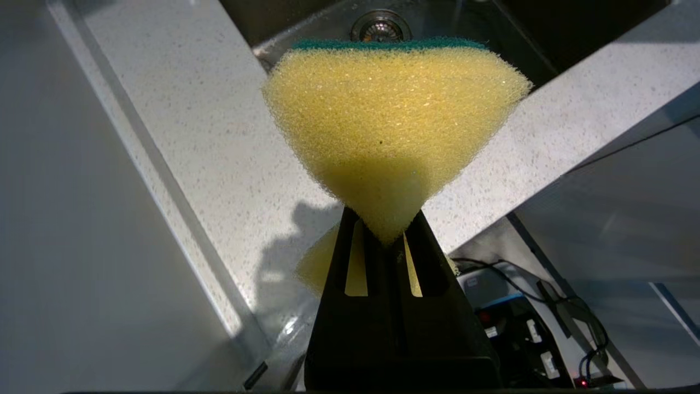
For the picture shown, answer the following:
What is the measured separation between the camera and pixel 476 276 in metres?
1.00

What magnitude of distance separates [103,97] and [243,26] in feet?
1.17

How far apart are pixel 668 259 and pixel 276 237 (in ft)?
2.65

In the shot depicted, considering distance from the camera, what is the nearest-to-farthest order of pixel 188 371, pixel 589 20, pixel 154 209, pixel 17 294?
pixel 17 294
pixel 188 371
pixel 154 209
pixel 589 20

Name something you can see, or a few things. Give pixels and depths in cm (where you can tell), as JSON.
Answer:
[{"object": "sink drain", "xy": [380, 26], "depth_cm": 69.1}, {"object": "speckled worktop", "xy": [180, 120], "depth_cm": 40.7}, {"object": "yellow sponge", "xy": [394, 126]}]

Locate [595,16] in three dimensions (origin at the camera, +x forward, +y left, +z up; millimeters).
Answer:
(562, -393, 296)

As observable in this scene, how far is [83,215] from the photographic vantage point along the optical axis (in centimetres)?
22.6

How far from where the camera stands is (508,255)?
48.66 inches

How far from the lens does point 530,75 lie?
0.68 m

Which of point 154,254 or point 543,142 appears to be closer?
point 154,254

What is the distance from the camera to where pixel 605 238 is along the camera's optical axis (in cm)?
86.1

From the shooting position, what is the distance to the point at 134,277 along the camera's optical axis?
238 millimetres

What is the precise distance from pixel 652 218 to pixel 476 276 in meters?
0.43

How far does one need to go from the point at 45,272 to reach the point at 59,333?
0.03 meters

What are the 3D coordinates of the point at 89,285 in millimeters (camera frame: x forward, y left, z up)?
(194, 143, -46)

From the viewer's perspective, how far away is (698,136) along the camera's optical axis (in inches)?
21.28

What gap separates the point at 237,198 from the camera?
396mm

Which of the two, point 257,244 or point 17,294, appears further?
point 257,244
